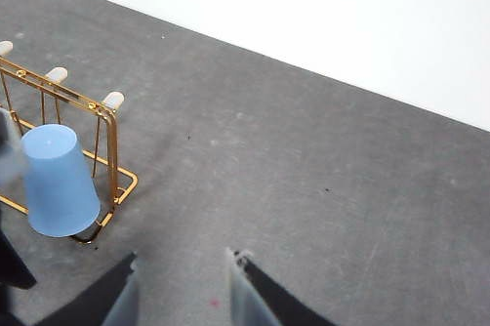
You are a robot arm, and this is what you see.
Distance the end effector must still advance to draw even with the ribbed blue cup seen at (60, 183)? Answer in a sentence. The forward distance from the fingertips along the gripper's axis to the ribbed blue cup seen at (60, 183) is 11.9 inches.
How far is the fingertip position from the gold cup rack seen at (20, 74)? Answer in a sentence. From the end effector fingertips to the gold cup rack seen at (20, 74) it is 15.8 inches.
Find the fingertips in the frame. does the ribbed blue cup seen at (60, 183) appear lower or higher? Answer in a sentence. In the frame, the ribbed blue cup seen at (60, 183) appears higher than the fingertips.
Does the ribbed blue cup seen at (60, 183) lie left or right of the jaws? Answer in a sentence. The side of the gripper that the ribbed blue cup seen at (60, 183) is on is the left.
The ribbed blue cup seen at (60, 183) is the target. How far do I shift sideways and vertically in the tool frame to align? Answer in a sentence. The sideways and vertical offset from the gripper's axis to the ribbed blue cup seen at (60, 183) is 5.3 inches to the left and 3.7 inches down.
